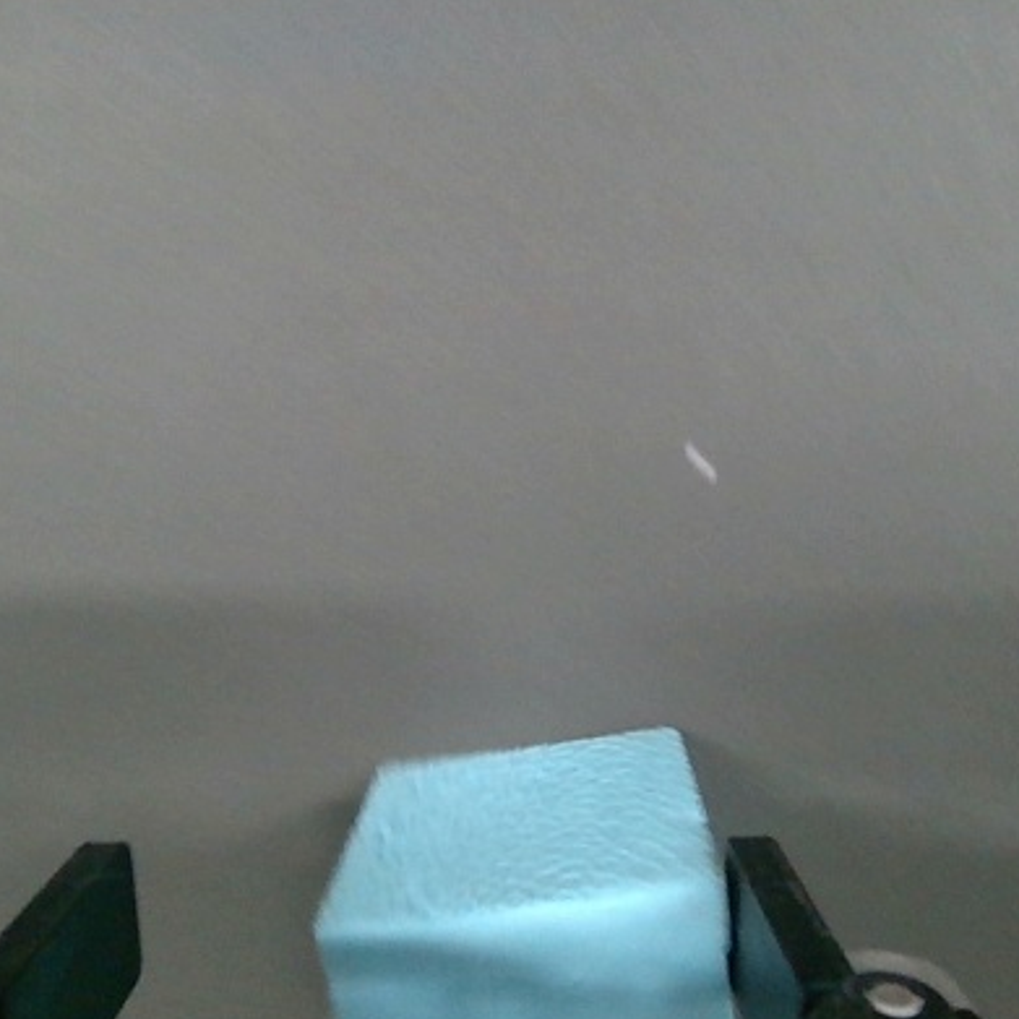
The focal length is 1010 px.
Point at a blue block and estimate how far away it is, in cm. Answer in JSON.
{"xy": [522, 923], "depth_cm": 14.1}
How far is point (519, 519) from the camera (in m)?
0.181
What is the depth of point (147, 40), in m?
0.174
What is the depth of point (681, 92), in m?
0.169
